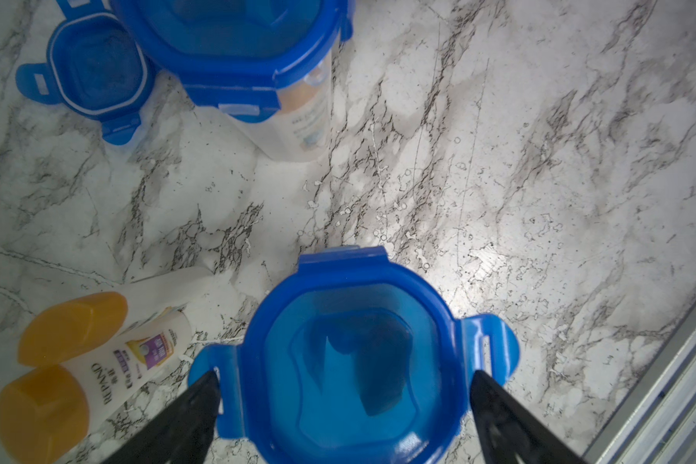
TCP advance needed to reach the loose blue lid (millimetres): 189
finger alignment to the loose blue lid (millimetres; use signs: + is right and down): -201, -107
